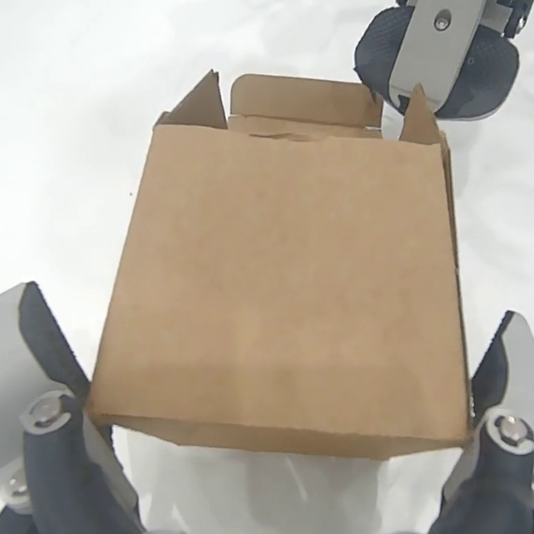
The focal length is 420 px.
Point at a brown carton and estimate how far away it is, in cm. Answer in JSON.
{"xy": [284, 306], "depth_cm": 9.9}
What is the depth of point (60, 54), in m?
0.25
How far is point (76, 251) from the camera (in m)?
0.19
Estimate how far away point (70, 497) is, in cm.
6.6
